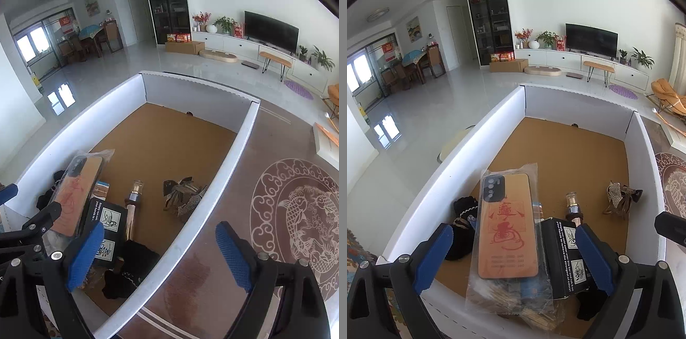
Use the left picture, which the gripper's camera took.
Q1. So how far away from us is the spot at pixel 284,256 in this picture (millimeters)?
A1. 193 mm

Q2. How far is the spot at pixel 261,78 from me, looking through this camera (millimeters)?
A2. 1649 mm

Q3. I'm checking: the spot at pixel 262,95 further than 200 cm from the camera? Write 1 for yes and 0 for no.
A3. 0

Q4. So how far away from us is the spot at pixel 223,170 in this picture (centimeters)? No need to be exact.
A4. 18 cm

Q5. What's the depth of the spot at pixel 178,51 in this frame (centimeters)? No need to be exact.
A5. 229 cm

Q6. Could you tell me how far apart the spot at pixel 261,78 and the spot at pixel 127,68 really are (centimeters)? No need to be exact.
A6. 201 cm

